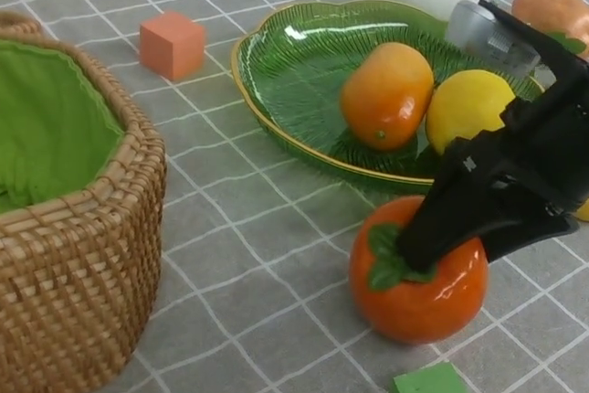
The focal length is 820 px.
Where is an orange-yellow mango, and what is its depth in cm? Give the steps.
Location: (387, 94)
Edges: (349, 76), (424, 113)
Size in the image = √((424 - 349)² + (113 - 76)²) = 84 px
True size ≈ 6.4 cm
Distance = focal length · true size / size in the image = 820 · 6.4 / 84 = 62.5 cm
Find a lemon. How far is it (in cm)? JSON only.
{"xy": [469, 108], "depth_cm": 61.1}
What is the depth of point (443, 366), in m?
0.451
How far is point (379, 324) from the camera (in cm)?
48.1
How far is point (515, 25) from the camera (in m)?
0.430
